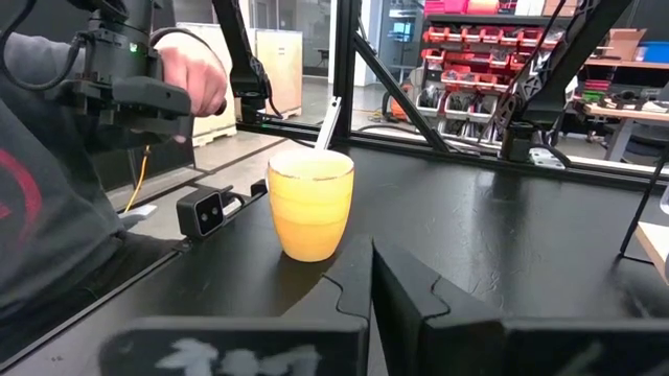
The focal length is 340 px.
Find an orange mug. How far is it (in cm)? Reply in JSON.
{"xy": [312, 204], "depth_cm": 31.4}
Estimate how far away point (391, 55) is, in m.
5.05
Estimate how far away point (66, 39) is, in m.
1.91
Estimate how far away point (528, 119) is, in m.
0.60
